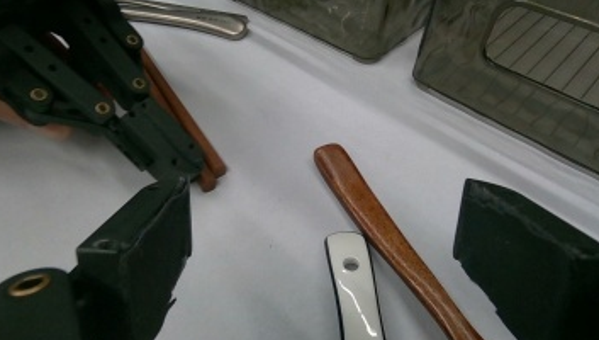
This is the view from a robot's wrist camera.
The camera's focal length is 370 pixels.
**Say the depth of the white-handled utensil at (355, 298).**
Looks like 130 mm.

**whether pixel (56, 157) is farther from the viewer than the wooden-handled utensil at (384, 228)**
Yes.

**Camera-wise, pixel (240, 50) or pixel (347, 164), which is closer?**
The closer one is pixel (347, 164).

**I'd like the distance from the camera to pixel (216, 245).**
The camera is 157 mm from pixel (216, 245).

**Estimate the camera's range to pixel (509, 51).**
I'd estimate 236 mm.

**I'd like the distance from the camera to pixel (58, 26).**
160 mm, roughly.

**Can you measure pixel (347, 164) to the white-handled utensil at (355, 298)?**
Just about 67 mm.

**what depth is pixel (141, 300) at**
Depth: 66 mm.

